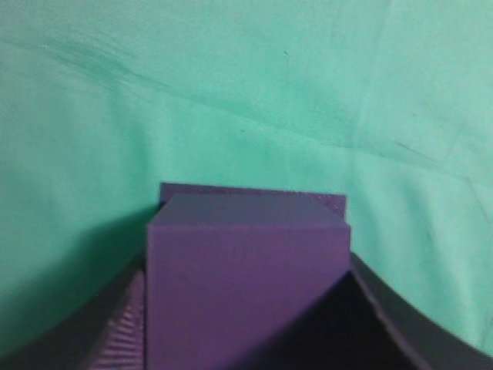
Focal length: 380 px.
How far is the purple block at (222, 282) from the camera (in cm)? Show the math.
Actual size ~ 5.0 cm
Edge pixels: (147, 282), (335, 282)
Size in the image = 335 - 147 = 188 px
Depth = focal length * actual size / size in the image = 380 * 5.0 / 188 = 10.1 cm
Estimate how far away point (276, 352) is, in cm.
10.1
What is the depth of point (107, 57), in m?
0.26
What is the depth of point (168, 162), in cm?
25.0
